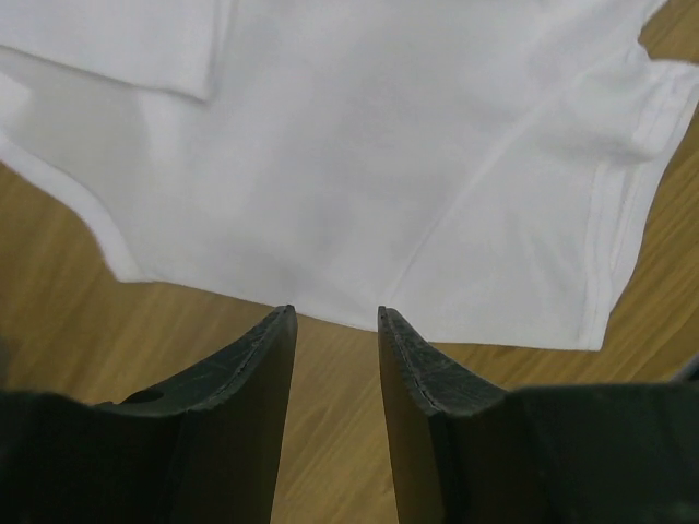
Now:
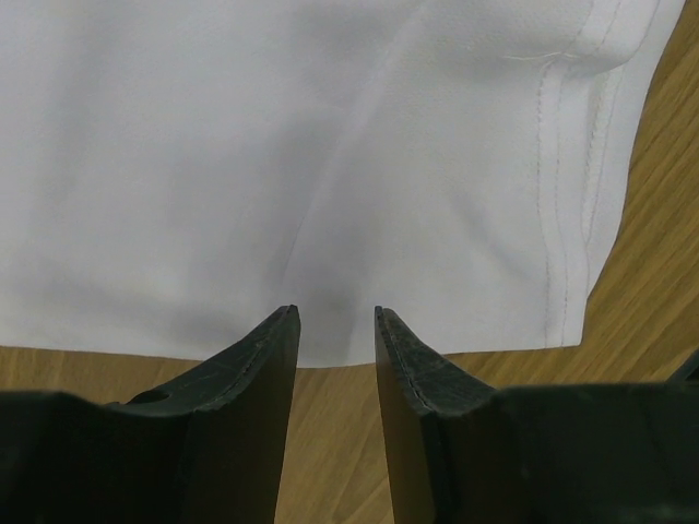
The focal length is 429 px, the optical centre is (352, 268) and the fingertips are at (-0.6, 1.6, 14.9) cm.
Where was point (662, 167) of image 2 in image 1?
[665, 231]
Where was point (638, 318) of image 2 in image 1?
[641, 337]
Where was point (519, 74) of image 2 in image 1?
[586, 158]
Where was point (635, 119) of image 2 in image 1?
[650, 197]
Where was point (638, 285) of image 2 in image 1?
[642, 313]
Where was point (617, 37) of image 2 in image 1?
[651, 143]
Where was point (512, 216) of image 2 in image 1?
[566, 248]
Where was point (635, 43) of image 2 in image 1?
[660, 148]
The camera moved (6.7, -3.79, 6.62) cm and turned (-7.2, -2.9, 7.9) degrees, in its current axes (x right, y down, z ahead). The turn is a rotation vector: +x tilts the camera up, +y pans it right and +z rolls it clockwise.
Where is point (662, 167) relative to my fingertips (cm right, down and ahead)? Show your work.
Match in image 1: (665, 231)
Lens distortion: small
Corrected for the turn = (665, 231) rotated by (7.2, 2.9, -7.9) degrees = (696, 126)
Disparity in y = 126 - 167 = -41 px
Pixels from centre = 126 - 268 = -142 px
Depth = (focal length * move down - pixels from centre * move ahead) / disparity = (429 * (-3.79) - (-142) * 6.62) / (-41) = (-1625.91 - (-940.04)) / (-41) = -685.87 / (-41) = 16.7 cm
Right of the camera ≈ 12.2 cm
Down from the camera ≈ -4.0 cm
From the fingertips = (right, down, depth) - fingertips = (12.2, -4.0, 16.7) - (-0.6, 1.6, 14.9) = (12.8, -5.6, 1.8) cm
If I closed now, would that point be between the fingertips? no
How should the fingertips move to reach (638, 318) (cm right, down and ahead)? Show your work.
Match in image 1: (641, 337)
Lens distortion: small
Corrected for the turn = (641, 337) rotated by (7.2, 2.9, -7.9) degrees = (675, 241)
Disparity in y = 241 - 318 = -77 px
Pixels from centre = 241 - 268 = -27 px
Depth = (focal length * move down - pixels from centre * move ahead) / disparity = (429 * (-3.79) - (-27) * 6.62) / (-77) = (-1625.91 - (-178.74)) / (-77) = -1447.17 / (-77) = 18.8 cm
Right of the camera ≈ 12.7 cm
Down from the camera ≈ 2.2 cm
From the fingertips = (right, down, depth) - fingertips = (12.7, 2.2, 18.8) - (-0.6, 1.6, 14.9) = (13.3, 0.6, 3.9) cm
If I closed now, would that point be between the fingertips? no
